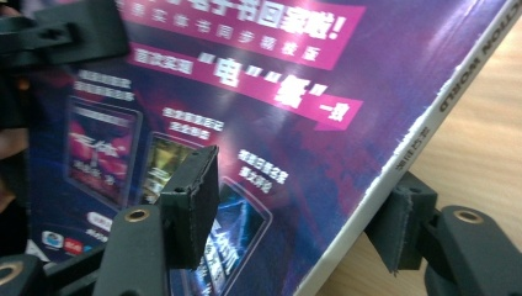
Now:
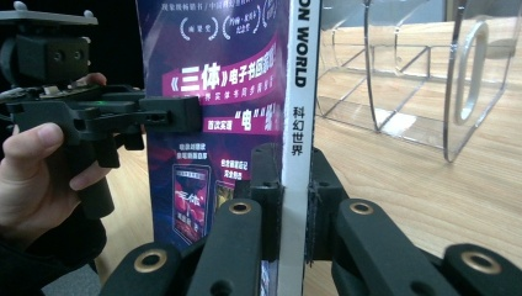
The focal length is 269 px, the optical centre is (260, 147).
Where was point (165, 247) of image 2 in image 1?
on the gripper
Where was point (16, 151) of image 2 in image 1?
out of view
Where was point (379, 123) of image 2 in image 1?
hidden
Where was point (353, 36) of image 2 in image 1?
out of view
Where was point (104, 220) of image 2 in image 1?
hidden
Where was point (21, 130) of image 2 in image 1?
out of view
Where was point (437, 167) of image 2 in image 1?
hidden
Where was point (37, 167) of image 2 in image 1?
out of view
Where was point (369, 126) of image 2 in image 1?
hidden
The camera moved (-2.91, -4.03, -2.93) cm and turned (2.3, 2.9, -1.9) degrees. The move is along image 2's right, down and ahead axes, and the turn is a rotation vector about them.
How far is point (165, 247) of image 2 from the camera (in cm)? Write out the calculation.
In image 1: it moves with the camera, so can't triangulate
Estimated depth ≈ 6.0 cm
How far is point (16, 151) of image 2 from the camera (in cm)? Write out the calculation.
In image 1: out of view, so can't triangulate
Estimated depth ≈ 17.1 cm
